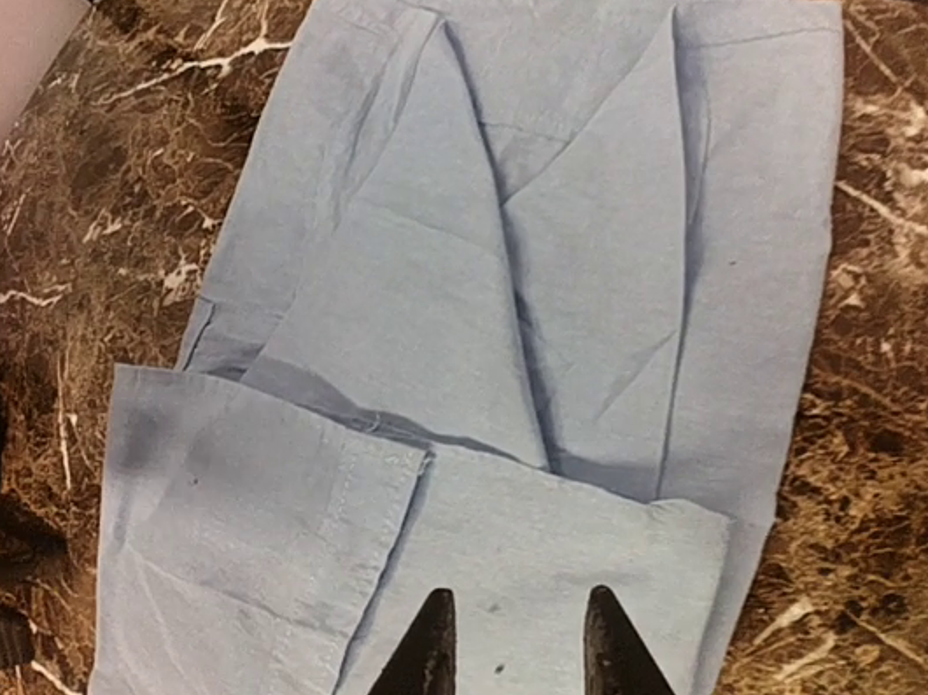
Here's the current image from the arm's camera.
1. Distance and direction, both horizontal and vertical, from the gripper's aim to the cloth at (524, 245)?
Translate 0.001 m right and 0.011 m up.
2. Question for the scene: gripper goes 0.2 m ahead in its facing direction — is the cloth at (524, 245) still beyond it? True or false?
False
